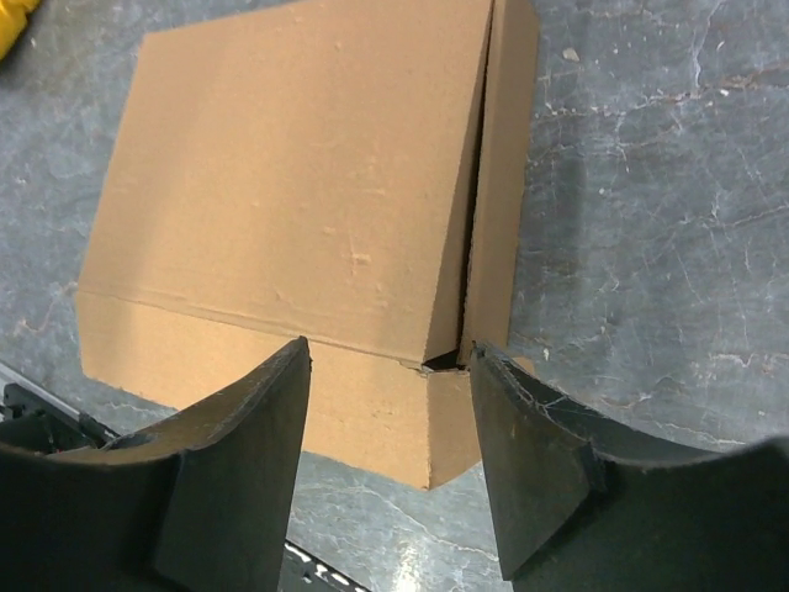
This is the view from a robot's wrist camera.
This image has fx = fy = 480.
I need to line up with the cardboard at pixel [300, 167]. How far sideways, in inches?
Left: 1.7in.
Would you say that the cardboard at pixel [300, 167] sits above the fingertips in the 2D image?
Yes.
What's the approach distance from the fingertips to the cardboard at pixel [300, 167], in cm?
11.9cm.
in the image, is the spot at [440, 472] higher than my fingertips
No.
